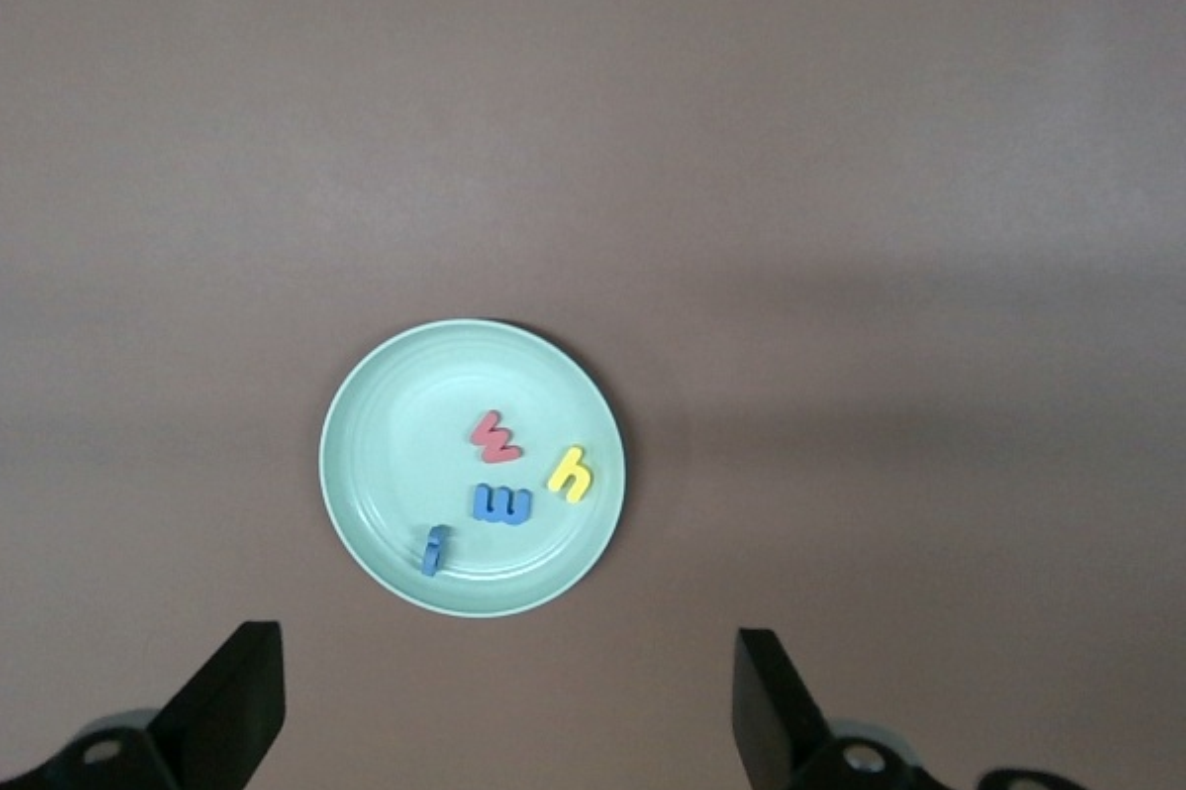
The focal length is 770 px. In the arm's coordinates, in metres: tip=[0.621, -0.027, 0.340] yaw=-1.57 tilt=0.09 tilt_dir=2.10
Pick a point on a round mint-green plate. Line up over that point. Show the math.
Round mint-green plate: pixel (404, 468)
Going straight down, the gripper lands at: (585, 403)
Error right in the image ≈ -0.124 m
Error up in the image ≈ -0.046 m
Image right, in the arm's axes = (cos(yaw), sin(yaw)) = (cos(-1.57), sin(-1.57)) = (0.001, -1.000)
Image up, in the arm's axes = (-sin(yaw), cos(yaw)) = (1.000, 0.001)
Move = error right × image right + error up × image up = -0.124 × (0.001, -1.000) + (-0.046) × (1.000, 0.001) = (-0.046, 0.124) m
Target = tip + move = (0.621, -0.027) + (-0.046, 0.124) = (0.575, 0.097) m
Length of the move = √((-0.046)² + 0.124²) = 0.132 m
Lined up to begin with (within 0.02 m)? 0.132 ≥ 0.02, so no
